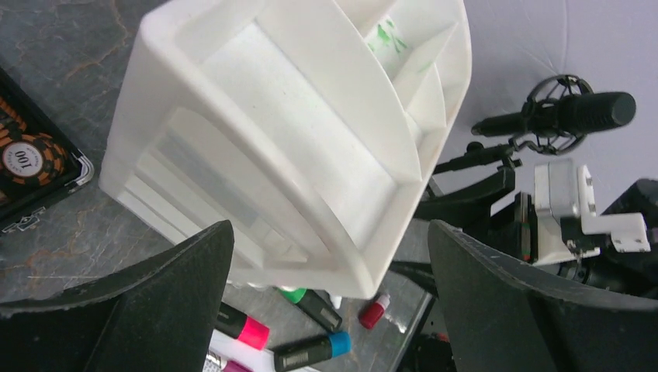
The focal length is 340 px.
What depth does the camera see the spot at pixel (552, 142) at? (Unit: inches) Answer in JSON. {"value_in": 16}
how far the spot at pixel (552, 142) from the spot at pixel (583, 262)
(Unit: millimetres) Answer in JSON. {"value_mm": 197}
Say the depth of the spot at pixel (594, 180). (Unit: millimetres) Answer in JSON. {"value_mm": 512}
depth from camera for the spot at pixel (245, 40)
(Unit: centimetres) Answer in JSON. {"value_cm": 20}
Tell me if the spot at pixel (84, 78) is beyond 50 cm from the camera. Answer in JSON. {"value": false}
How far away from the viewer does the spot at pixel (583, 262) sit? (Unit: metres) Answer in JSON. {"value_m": 0.28}
